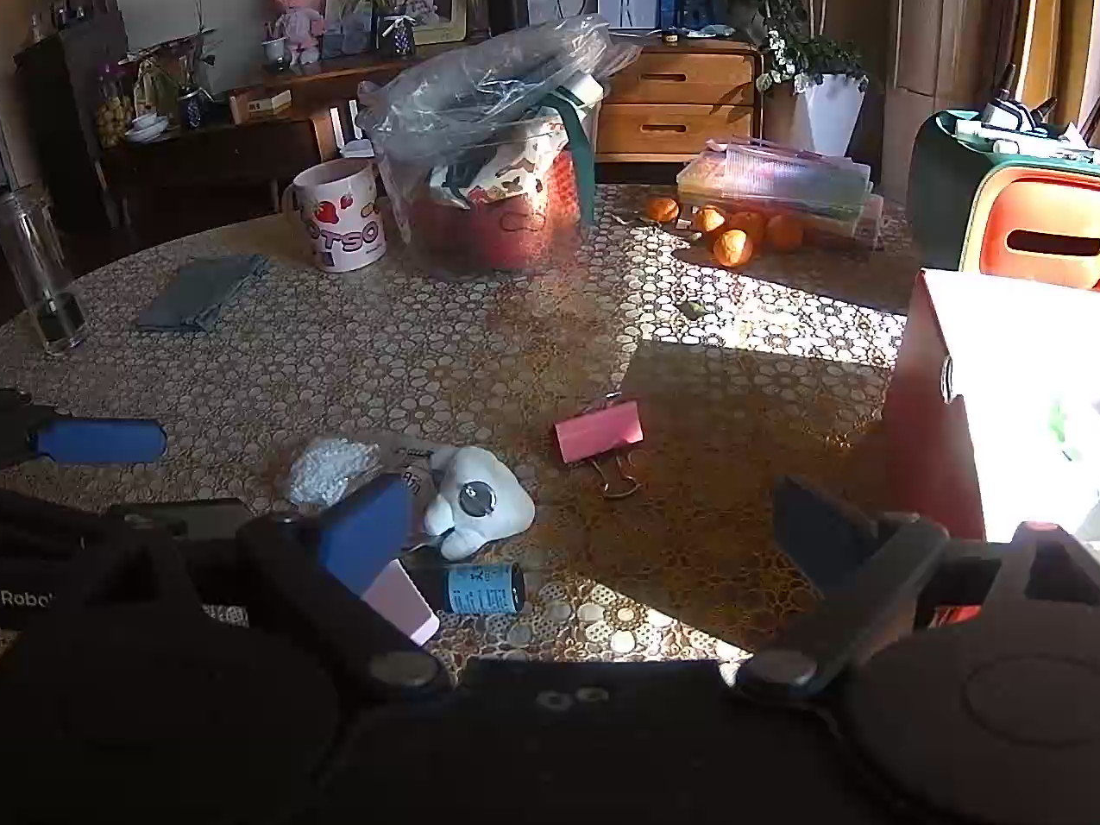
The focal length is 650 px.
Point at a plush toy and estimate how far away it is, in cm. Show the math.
Position in the image: (480, 505)
Edge pixels: (425, 516), (513, 474)
Size in pixels = sqrt((513 - 425)^2 + (516 - 474)^2) = 98 px
Real size: about 5.1 cm
Depth = focal length * real size / size in pixels = 650 * 5.1 / 98 = 33.8 cm
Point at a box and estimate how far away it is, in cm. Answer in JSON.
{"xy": [1094, 353], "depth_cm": 31.1}
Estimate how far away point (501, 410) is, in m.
0.42
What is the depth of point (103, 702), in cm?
3.9
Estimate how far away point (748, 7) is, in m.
1.65
